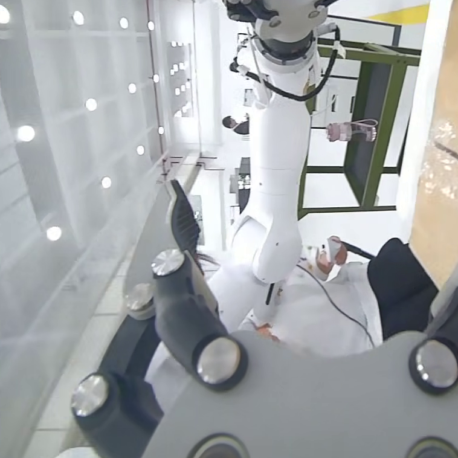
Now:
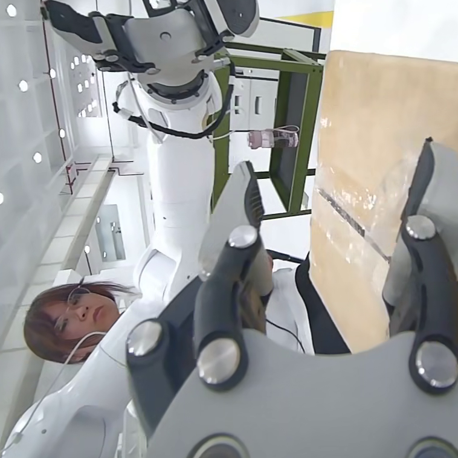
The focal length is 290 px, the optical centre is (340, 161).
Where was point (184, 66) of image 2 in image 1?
[301, 19]
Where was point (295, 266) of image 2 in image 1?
[366, 260]
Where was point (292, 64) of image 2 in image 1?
[375, 55]
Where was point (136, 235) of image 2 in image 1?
[214, 224]
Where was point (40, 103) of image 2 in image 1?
[145, 103]
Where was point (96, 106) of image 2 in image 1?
[190, 107]
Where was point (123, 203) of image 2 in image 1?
[206, 195]
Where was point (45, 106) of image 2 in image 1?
[149, 105]
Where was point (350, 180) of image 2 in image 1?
out of view
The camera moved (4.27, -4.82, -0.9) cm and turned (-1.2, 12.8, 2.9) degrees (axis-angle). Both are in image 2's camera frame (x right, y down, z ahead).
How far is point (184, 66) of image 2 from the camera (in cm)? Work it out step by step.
Match in image 1: (301, 19)
Lens distortion: small
Corrected for the turn = (301, 19) rotated by (1.2, -12.8, -2.9) degrees = (223, 6)
Parallax in y = 6 - 66 = -60 px
Pixels from centre = 6 - 161 = -155 px
Depth = (focal length · move down - pixels from centre · move ahead) / parallax = (290 · (-4.82) - (-155) · (-0.9)) / (-60) = (-1397.8 - 139.5) / (-60) = -1537.3 / (-60) = 25.6 cm
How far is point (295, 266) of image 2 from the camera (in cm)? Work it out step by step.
Match in image 1: (366, 260)
Lens distortion: small
Corrected for the turn = (366, 260) rotated by (1.2, -12.8, -2.9) degrees = (306, 254)
Parallax in y = 254 - 266 = -12 px
Pixels from centre = 254 - 161 = 93 px
Depth = (focal length · move down - pixels from centre · move ahead) / parallax = (290 · (-4.82) - 93 · (-0.9)) / (-12) = (-1397.8 - (-83.7)) / (-12) = -1314.1 / (-12) = 109.5 cm
